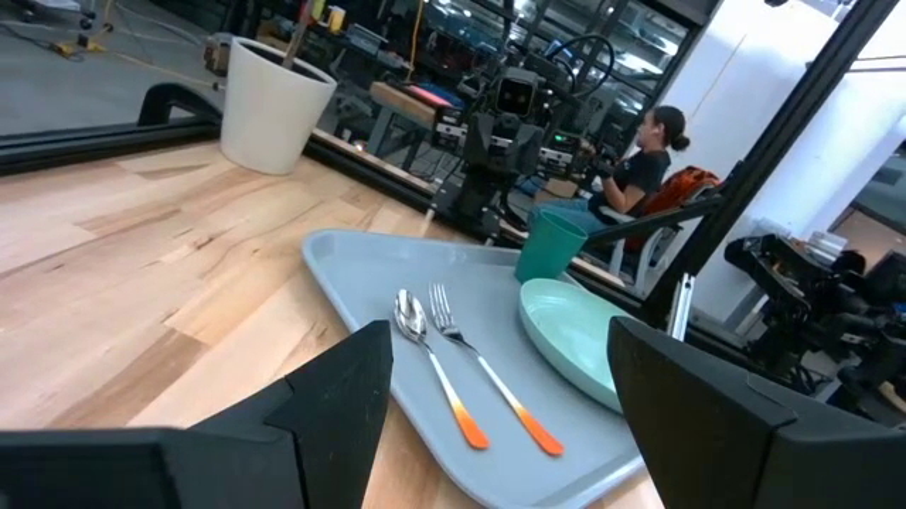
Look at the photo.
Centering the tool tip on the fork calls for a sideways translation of 1.1 inches to the left.
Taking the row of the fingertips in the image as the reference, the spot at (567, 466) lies below it.
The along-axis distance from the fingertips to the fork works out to 13.4 inches.
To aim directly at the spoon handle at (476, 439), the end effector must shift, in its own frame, down.
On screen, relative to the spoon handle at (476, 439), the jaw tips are higher.
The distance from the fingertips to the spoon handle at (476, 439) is 10.4 inches.
